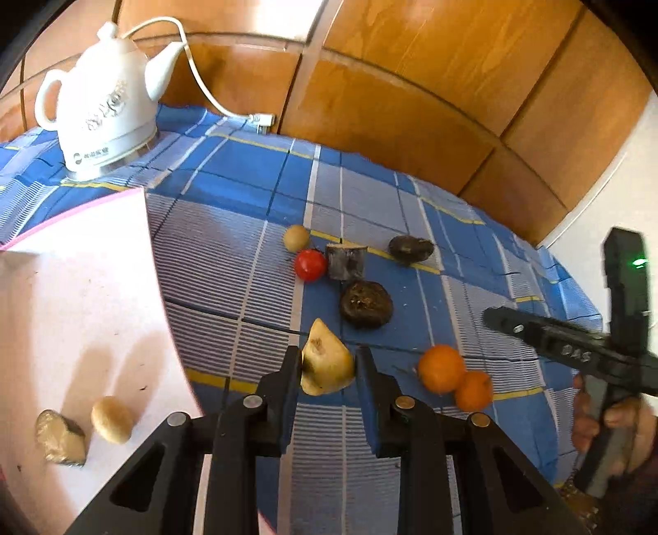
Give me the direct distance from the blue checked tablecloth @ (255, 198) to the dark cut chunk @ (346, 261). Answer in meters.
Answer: 0.124 m.
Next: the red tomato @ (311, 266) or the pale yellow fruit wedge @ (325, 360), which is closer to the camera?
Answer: The pale yellow fruit wedge.
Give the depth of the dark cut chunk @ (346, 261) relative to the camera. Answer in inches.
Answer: 7.9 in.
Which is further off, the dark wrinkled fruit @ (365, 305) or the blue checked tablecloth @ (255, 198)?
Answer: The blue checked tablecloth.
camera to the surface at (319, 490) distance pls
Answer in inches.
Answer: 4.8 in.
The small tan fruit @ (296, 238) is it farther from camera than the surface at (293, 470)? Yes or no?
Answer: Yes.
